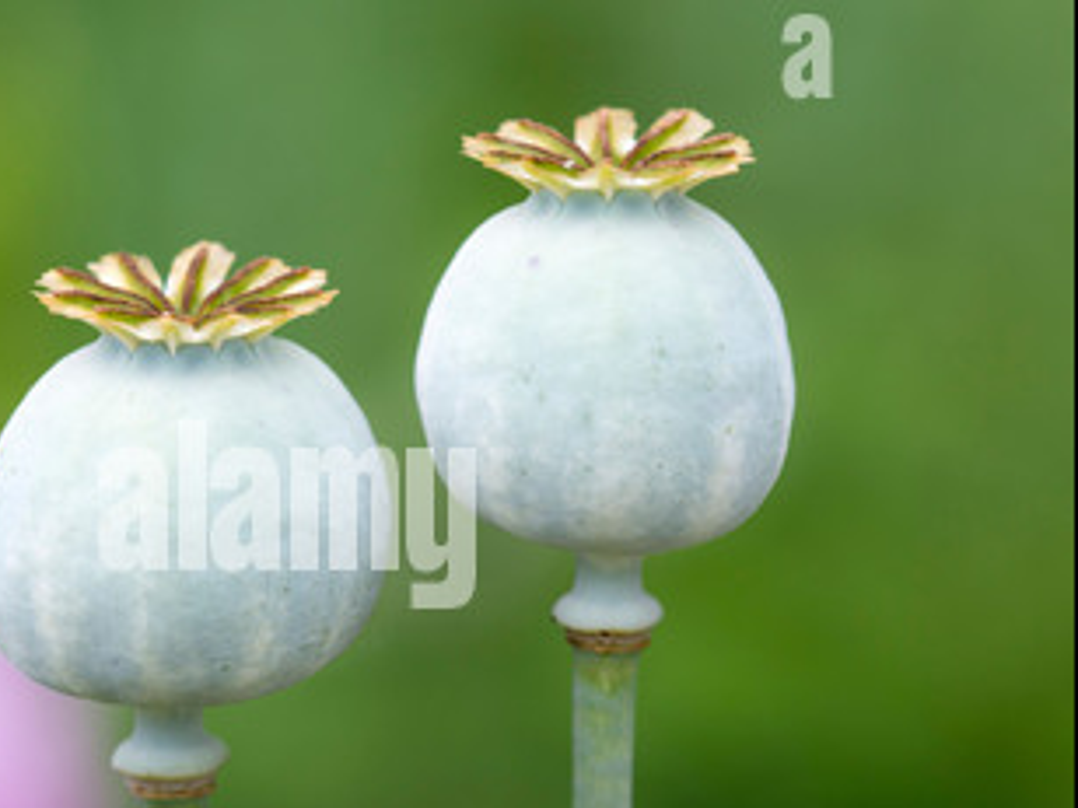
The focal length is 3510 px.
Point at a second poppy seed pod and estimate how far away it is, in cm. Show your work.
Position in the image: (610, 344)
Edge pixels: (593, 113), (659, 613)
Size in pixels = √((659 - 593)² + (613 - 113)²) = 504 px
Physical size ≈ 4.9 cm
Distance from the camera = focal length × physical size / size in pixels = 3510 × 4.9 / 504 = 34.1 cm
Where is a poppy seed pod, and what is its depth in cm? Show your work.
Position in the image: (173, 494)
Edge pixels: (124, 767), (215, 250)
Size in pixels = √((215 - 124)² + (767 - 250)²) = 525 px
Physical size ≈ 4.9 cm
Distance from the camera = focal length × physical size / size in pixels = 3510 × 4.9 / 525 = 32.8 cm
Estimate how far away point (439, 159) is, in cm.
47.9
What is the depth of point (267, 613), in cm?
32.9
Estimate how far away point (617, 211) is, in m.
0.343
